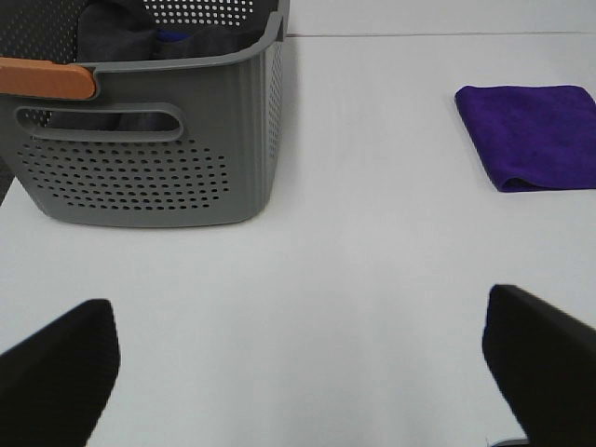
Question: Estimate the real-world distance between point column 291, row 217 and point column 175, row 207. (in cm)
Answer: ~11.4 centimetres

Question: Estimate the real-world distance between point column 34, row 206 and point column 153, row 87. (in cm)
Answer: ~23.7 centimetres

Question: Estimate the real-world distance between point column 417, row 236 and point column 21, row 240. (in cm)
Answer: ~37.4 centimetres

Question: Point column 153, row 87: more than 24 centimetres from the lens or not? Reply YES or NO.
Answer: YES

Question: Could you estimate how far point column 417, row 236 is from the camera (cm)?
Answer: ~44.8 centimetres

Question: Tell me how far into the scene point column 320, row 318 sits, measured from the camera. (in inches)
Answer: ~15.3 inches

